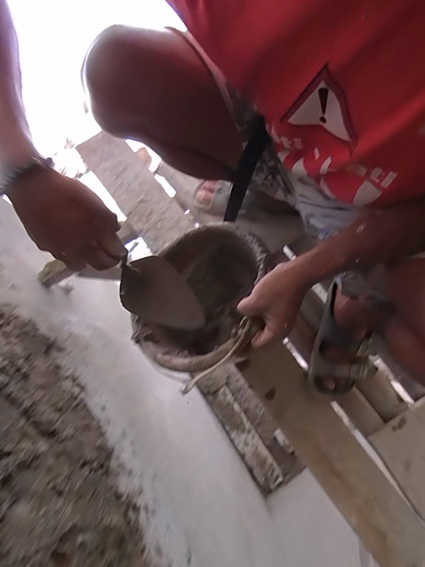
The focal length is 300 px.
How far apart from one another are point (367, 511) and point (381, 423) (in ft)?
0.546

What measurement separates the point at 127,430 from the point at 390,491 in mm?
561

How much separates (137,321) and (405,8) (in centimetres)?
45.1

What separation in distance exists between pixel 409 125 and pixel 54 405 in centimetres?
57.9

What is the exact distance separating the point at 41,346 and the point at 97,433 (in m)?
0.194

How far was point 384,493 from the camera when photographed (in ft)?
1.959

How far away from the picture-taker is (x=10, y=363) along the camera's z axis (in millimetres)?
450

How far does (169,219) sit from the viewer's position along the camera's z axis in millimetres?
688

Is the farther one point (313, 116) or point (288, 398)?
point (288, 398)

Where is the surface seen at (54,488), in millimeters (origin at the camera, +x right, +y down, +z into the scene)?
(-202, 261, 384)

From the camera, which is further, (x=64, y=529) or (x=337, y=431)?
(x=337, y=431)

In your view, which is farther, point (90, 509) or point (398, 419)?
point (398, 419)

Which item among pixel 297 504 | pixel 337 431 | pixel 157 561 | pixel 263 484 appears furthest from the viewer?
pixel 263 484

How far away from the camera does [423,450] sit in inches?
23.41

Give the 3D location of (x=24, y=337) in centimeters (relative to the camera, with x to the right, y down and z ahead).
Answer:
(-33.3, 9.5, 53.3)

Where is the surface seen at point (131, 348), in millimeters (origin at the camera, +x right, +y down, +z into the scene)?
(-330, 263, 1228)

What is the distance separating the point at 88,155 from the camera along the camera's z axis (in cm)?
71.7

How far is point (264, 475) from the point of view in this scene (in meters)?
2.417

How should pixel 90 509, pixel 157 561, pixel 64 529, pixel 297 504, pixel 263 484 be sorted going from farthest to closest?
pixel 263 484 → pixel 297 504 → pixel 157 561 → pixel 90 509 → pixel 64 529

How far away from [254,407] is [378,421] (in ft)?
6.856

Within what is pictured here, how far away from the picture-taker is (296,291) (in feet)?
1.216

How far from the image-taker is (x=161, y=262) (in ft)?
1.470

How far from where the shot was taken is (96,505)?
43.8cm
